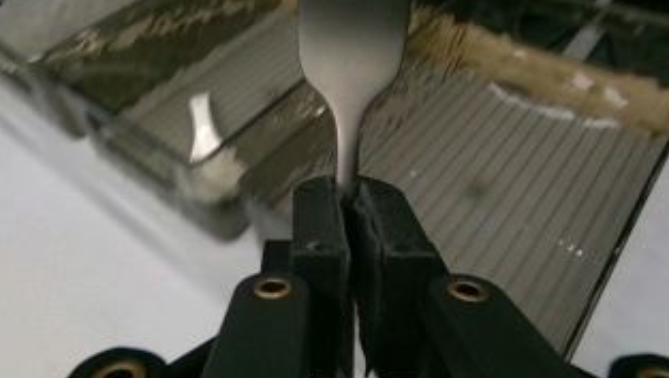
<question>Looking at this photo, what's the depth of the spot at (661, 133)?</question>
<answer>Estimated at 333 mm.</answer>
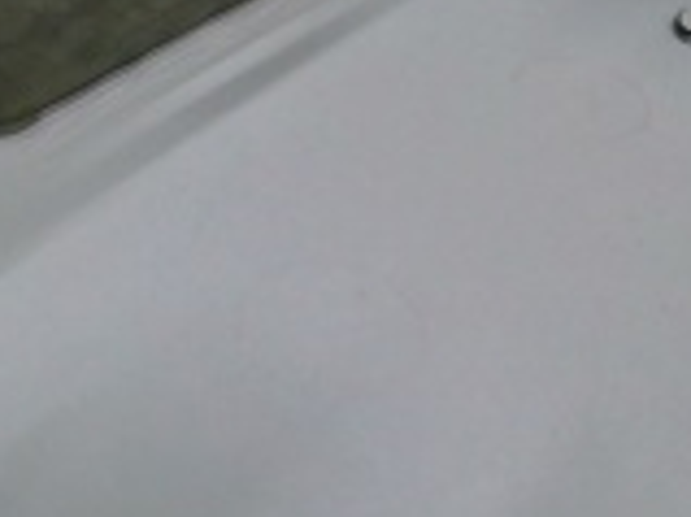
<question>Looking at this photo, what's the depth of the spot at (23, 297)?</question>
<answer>Estimated at 195 mm.</answer>
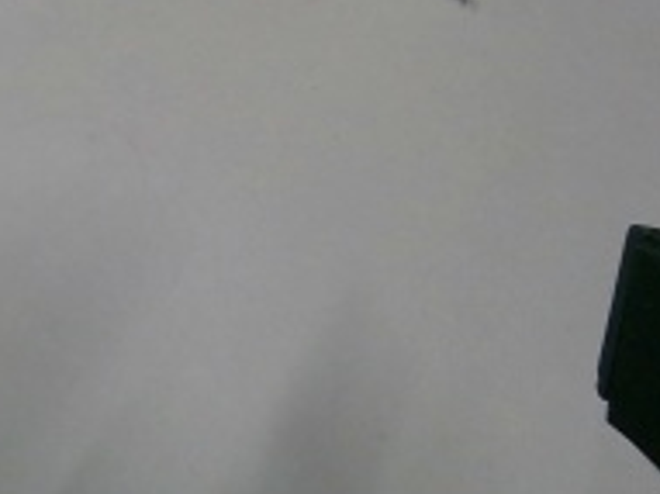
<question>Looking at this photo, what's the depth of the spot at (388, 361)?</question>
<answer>Estimated at 178 mm.</answer>
